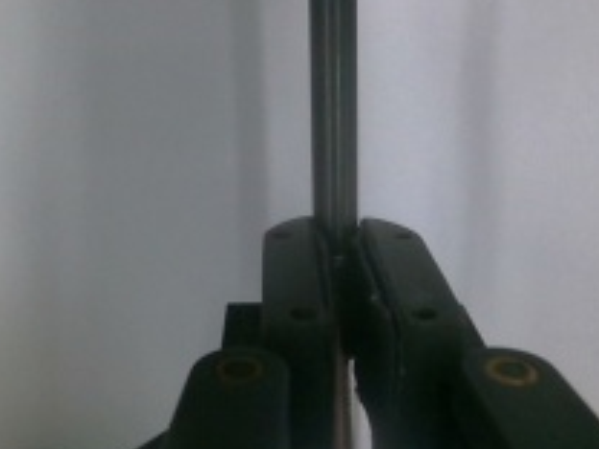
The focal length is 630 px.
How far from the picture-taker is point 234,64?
6.42 inches

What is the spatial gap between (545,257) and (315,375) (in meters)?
0.11

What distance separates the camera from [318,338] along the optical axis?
0.08 meters

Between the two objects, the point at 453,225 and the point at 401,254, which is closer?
the point at 401,254

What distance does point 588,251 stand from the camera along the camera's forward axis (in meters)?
0.16

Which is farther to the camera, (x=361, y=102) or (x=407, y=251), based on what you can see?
(x=361, y=102)

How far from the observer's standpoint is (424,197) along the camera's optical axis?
6.40 inches

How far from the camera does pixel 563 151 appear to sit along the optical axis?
0.535ft

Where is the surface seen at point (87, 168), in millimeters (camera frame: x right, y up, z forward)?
(-55, 15, 162)

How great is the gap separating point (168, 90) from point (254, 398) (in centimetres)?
11.5

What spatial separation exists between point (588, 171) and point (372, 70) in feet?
0.20

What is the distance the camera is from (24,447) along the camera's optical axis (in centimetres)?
16.1

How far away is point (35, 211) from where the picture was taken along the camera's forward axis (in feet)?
0.53

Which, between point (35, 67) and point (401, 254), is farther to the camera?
point (35, 67)

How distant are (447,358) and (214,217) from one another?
9.8cm

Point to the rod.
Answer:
[332,61]

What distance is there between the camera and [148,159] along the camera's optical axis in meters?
0.16

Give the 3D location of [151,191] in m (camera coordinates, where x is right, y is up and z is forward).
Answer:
(-0.039, 0.009, 0.162)
